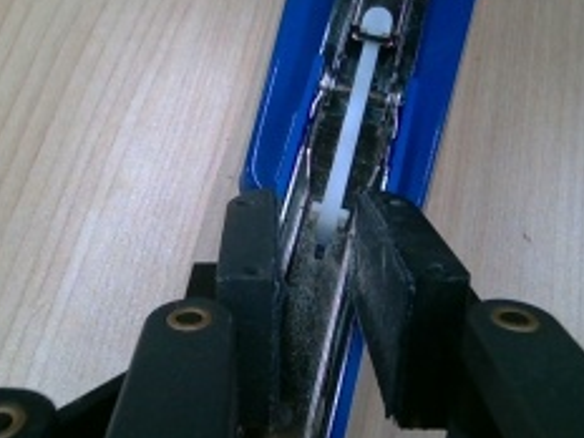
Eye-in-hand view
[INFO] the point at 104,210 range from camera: 15 centimeters
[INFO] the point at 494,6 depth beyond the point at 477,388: 11 centimeters
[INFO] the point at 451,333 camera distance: 7 centimeters
